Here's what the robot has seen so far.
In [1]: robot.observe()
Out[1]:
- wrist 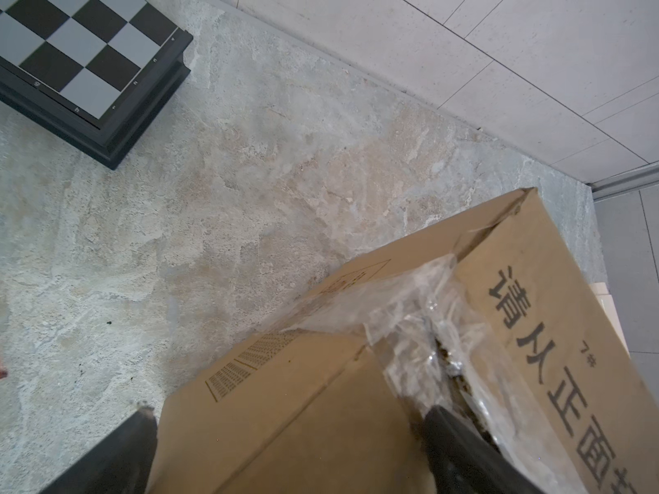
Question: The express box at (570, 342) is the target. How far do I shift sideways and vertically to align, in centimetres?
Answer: 12.8 cm right and 0.2 cm up in the gripper's own frame.

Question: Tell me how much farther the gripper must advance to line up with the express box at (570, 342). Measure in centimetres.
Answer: 3.3 cm forward.

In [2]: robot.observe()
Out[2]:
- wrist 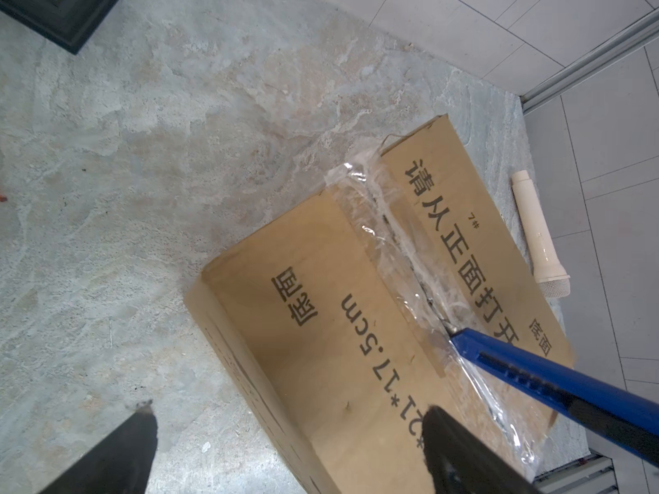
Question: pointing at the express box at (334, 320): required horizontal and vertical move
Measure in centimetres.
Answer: Roughly 2.4 cm right and 0.0 cm up.

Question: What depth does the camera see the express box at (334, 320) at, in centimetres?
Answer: 14.0 cm from the camera.

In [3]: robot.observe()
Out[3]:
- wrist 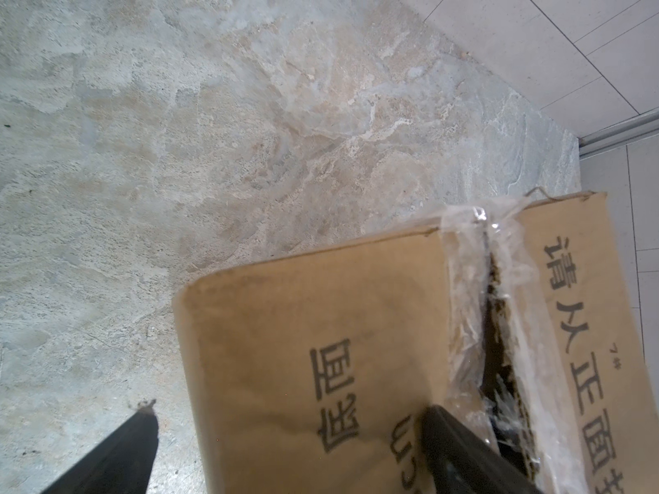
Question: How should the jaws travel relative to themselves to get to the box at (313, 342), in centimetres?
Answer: 0.7 cm right, 4.0 cm up and 0.8 cm back in the gripper frame.

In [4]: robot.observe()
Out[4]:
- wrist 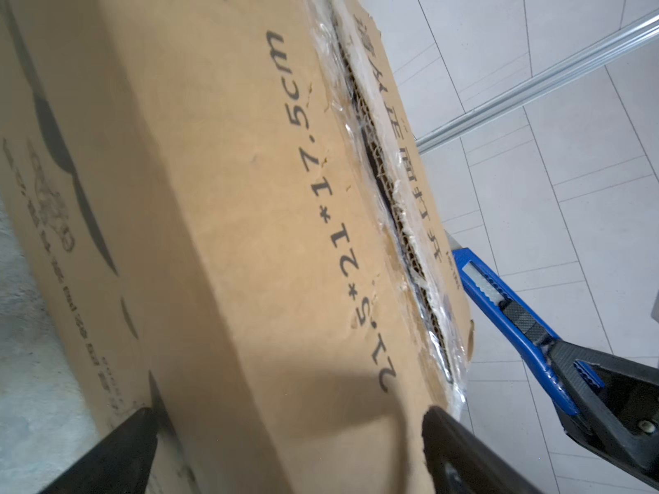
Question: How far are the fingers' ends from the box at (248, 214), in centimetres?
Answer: Around 6.8 cm, I'd say.

